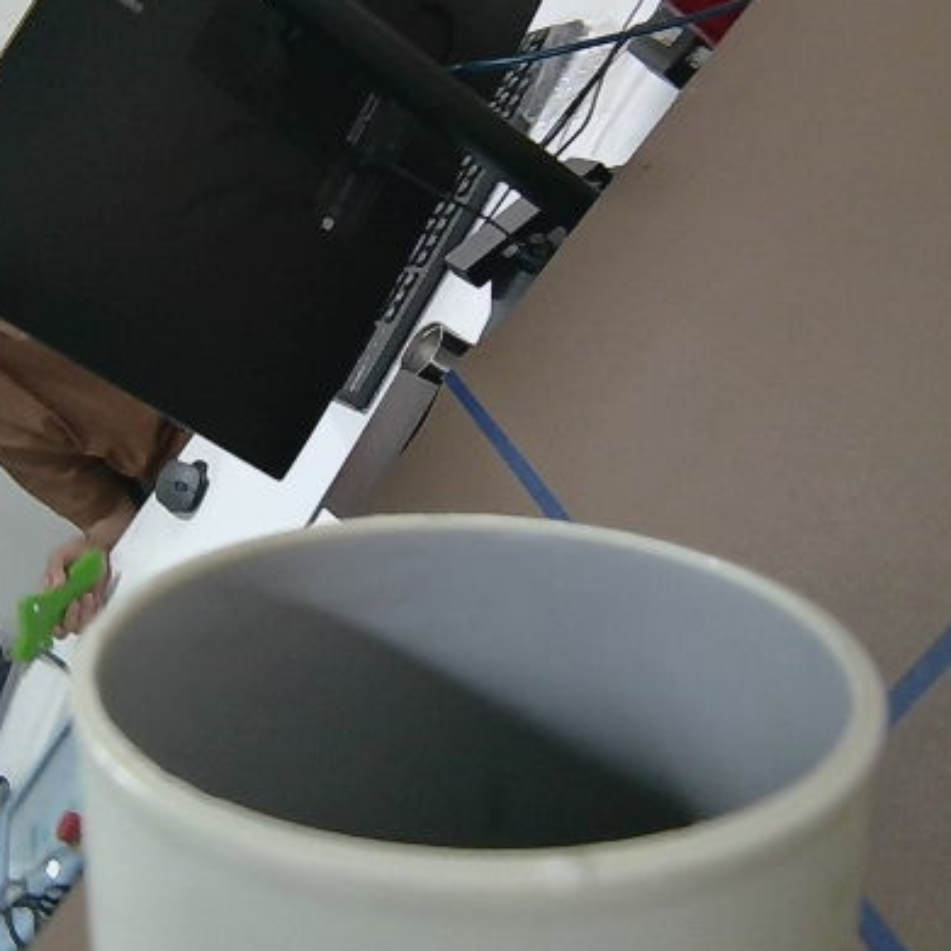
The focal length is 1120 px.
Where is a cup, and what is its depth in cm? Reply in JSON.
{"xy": [395, 750], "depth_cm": 15.7}
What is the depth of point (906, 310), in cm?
47.0
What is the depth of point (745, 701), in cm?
14.0
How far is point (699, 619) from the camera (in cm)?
14.4
